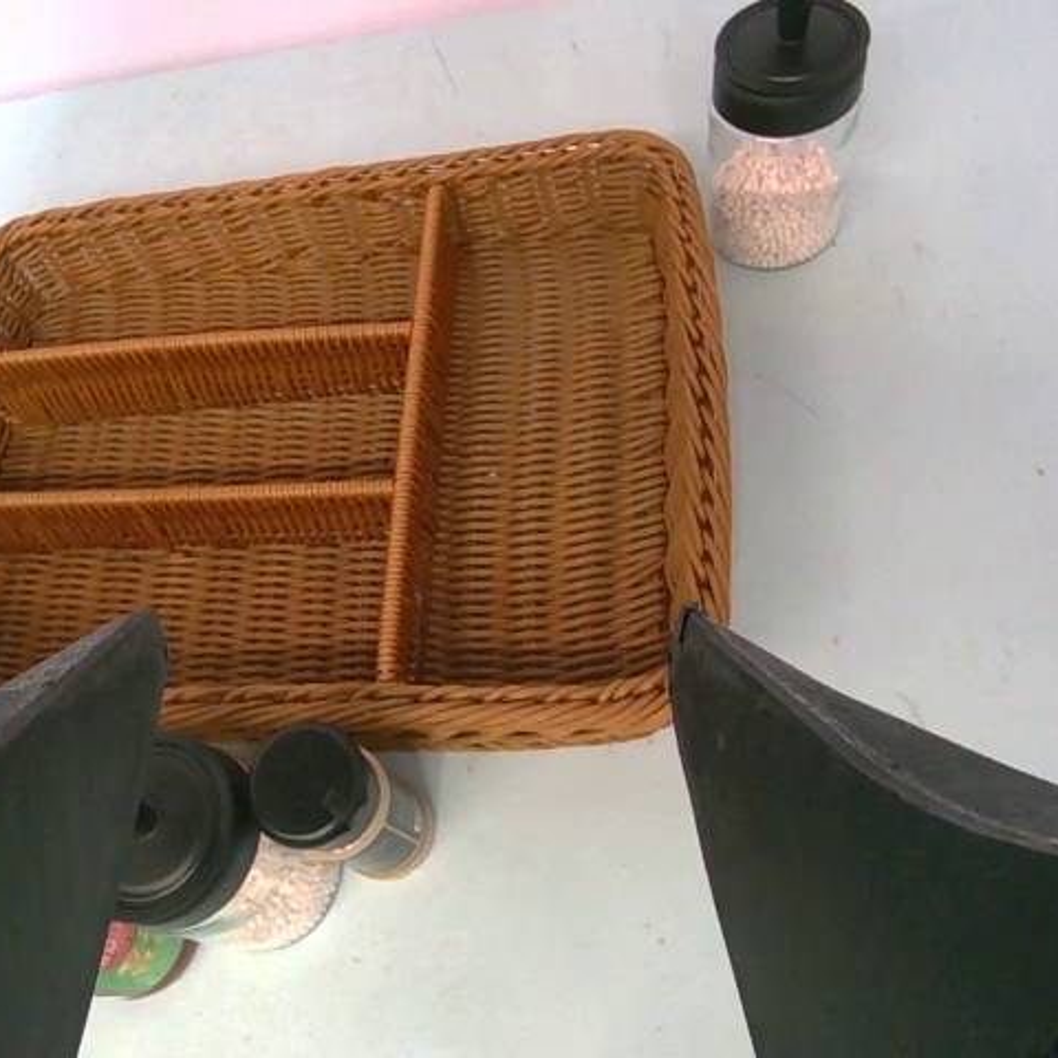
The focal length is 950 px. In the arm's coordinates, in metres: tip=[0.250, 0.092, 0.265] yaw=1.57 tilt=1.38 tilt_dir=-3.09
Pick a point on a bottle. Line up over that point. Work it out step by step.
Bottle: pixel (340, 814)
Going straight down, the gripper lands at: (582, 869)
Offset right in the image ≈ -0.065 m
Offset up in the image ≈ 0.006 m
Image right, in the arm's axes = (cos(yaw), sin(yaw)) = (cos(1.57), sin(1.57)) = (0.001, 1.000)
Image up, in the arm's axes = (-sin(yaw), cos(yaw)) = (-1.000, 0.001)
Move = offset right × image right + offset up × image up = -0.065 × (0.001, 1.000) + 0.006 × (-1.000, 0.001) = (-0.006, -0.065) m
Goal = tip + move = (0.250, 0.092) + (-0.006, -0.065) = (0.244, 0.027) m
Distance to move = √((-0.006)² + (-0.065)²) = 0.065 m
Already lined up (within 0.02 m)? 0.065 ≥ 0.02, so no
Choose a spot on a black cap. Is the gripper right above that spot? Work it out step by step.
Black cap: pixel (794, 42)
Going straight down, the gripper lands at: (582, 869)
Offset right in the image ≈ 0.124 m
Offset up in the image ≈ 0.306 m
Image right, in the arm's axes = (cos(yaw), sin(yaw)) = (cos(1.57), sin(1.57)) = (0.001, 1.000)
Image up, in the arm's axes = (-sin(yaw), cos(yaw)) = (-1.000, 0.001)
Move = offset right × image right + offset up × image up = 0.124 × (0.001, 1.000) + 0.306 × (-1.000, 0.001) = (-0.306, 0.124) m
Goal = tip + move = (0.250, 0.092) + (-0.306, 0.124) = (-0.056, 0.216) m
Distance to move = √((-0.306)² + 0.124²) = 0.330 m
Lined up (within 0.02 m)? 0.330 ≥ 0.02, so no
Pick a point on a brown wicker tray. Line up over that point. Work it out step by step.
Brown wicker tray: pixel (320, 413)
Going straight down, the gripper lands at: (582, 869)
Offset right in the image ≈ -0.116 m
Offset up in the image ≈ 0.229 m
Image right, in the arm's axes = (cos(yaw), sin(yaw)) = (cos(1.57), sin(1.57)) = (0.001, 1.000)
Image up, in the arm's axes = (-sin(yaw), cos(yaw)) = (-1.000, 0.001)
Move = offset right × image right + offset up × image up = -0.116 × (0.001, 1.000) + 0.229 × (-1.000, 0.001) = (-0.229, -0.116) m
Goal = tip + move = (0.250, 0.092) + (-0.229, -0.116) = (0.021, -0.024) m
Distance to move = √((-0.229)² + (-0.116)²) = 0.257 m
Already lined up (within 0.02 m)? 0.257 ≥ 0.02, so no
